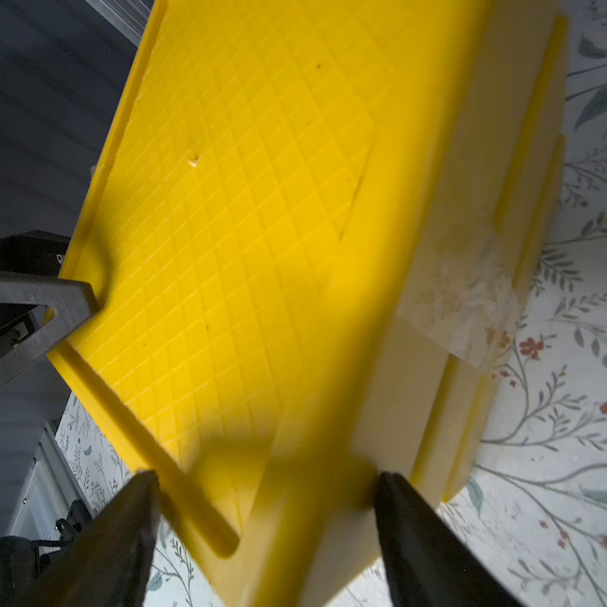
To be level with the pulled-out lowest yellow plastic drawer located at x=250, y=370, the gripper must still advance 1.3 cm.
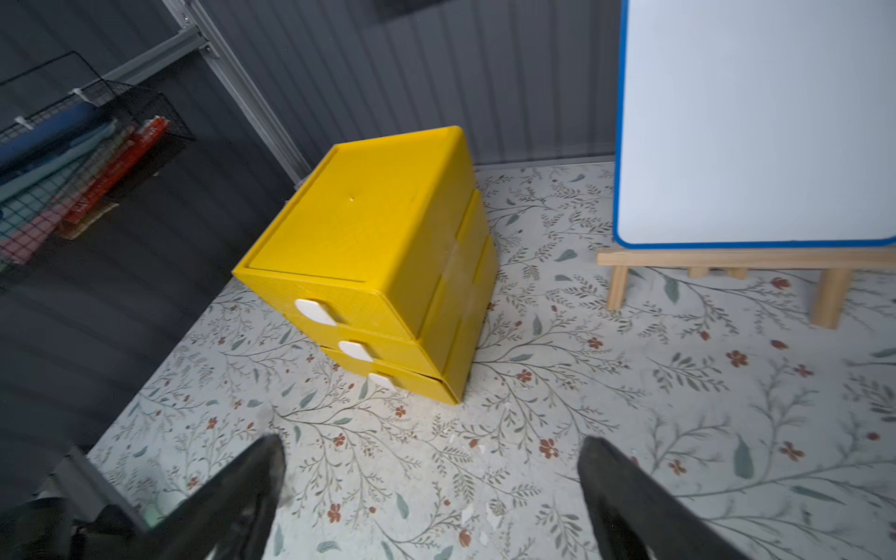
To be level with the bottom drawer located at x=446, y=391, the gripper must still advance 19.9 cm.
